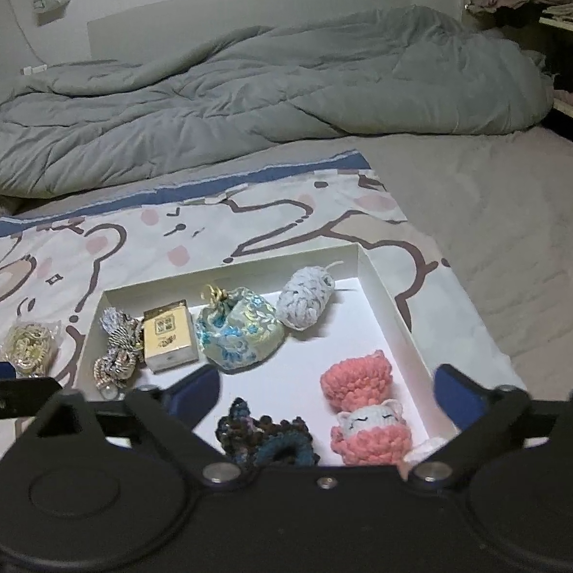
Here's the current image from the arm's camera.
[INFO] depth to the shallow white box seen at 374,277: 38.8 cm.
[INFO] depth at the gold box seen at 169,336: 34.3 cm.
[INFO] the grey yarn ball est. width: 4.7 cm.
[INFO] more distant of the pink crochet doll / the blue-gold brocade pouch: The blue-gold brocade pouch.
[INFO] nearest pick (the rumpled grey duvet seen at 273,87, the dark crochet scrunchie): The dark crochet scrunchie.
